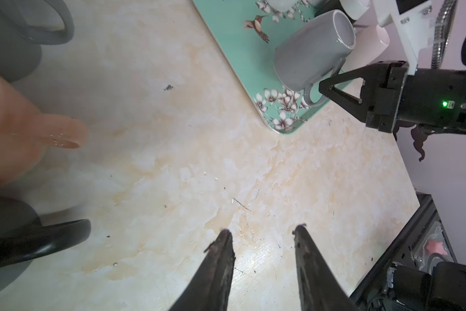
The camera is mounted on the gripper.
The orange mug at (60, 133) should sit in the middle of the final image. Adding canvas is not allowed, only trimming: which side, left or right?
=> right
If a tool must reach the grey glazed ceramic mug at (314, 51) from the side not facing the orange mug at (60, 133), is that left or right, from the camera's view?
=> right
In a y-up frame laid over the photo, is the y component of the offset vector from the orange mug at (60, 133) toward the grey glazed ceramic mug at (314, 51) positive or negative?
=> positive
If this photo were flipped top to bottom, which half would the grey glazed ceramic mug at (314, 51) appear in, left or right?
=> right
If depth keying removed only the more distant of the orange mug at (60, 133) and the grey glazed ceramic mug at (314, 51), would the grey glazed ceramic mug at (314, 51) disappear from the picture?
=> yes
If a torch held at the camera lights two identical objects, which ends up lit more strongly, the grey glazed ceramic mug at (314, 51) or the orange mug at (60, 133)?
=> the orange mug
